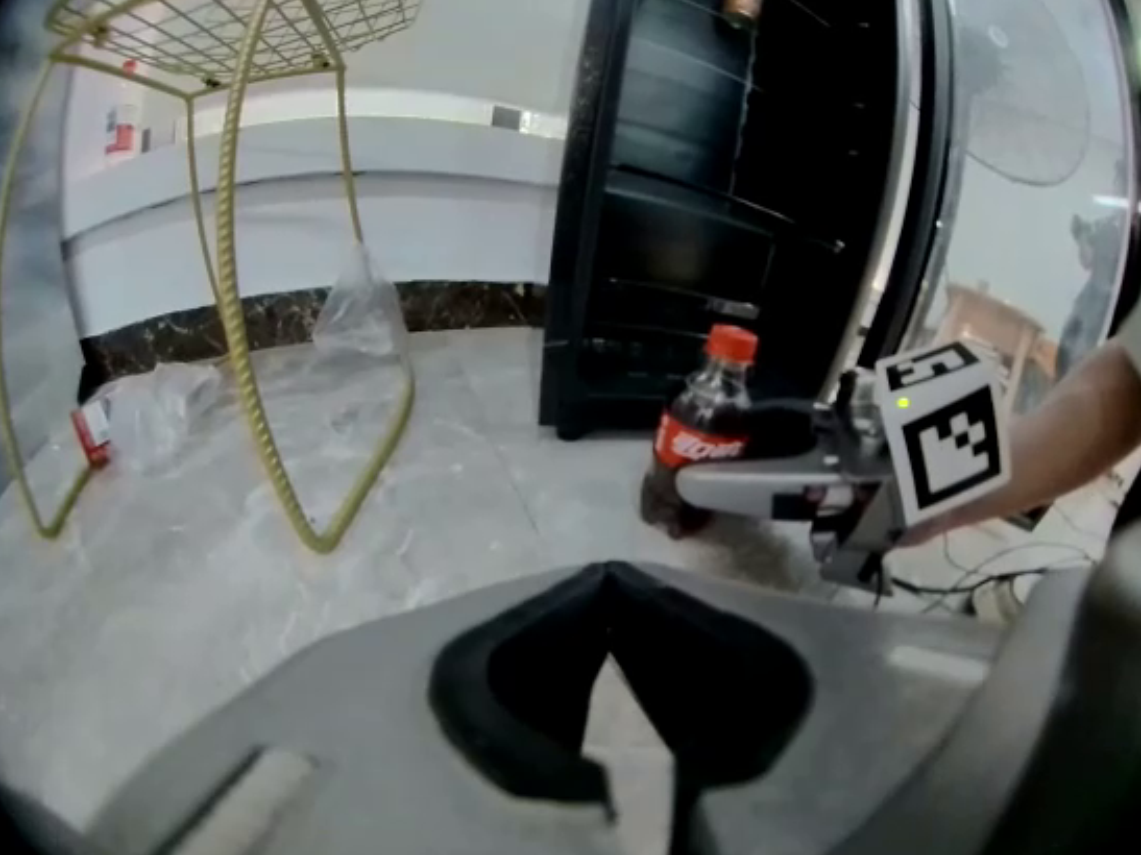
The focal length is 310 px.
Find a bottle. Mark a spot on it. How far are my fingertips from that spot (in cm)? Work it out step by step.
Where the fingertips would meet: at (612, 552), depth ≈ 11.0 cm
Bottle: at (703, 422), depth ≈ 18.3 cm
Ahead = object depth − fingertip depth = 18.3 − 11.0 = 7.3 cm
Right of the fingertips ≈ 6.0 cm
Down from the fingertips ≈ -4.5 cm
Total distance = √(ahead² + right² + down²) = √(7.3² + 6.0² + (-4.5)²) = 10.5 cm
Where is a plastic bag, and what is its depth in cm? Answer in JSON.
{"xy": [361, 311], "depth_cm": 39.9}
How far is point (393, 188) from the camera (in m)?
0.427
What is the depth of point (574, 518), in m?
0.239
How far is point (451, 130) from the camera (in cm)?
40.8
